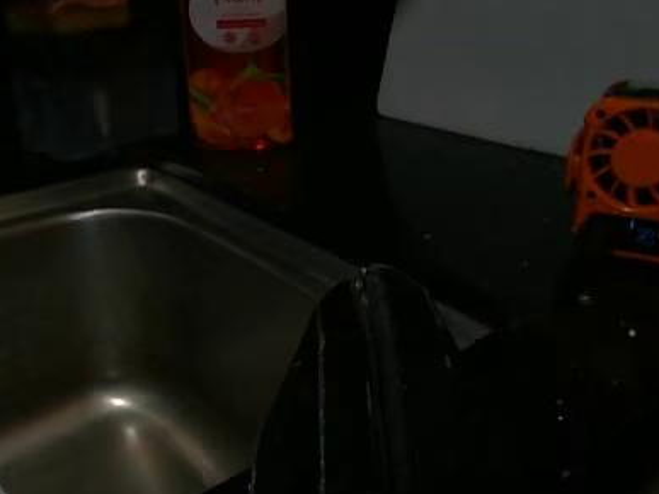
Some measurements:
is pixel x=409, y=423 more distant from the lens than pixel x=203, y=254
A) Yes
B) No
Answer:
B
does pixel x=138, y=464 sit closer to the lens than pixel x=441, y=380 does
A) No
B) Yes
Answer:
A
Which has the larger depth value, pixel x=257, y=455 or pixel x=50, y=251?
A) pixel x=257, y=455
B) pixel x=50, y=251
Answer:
B
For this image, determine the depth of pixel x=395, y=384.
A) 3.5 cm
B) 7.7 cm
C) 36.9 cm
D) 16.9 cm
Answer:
B
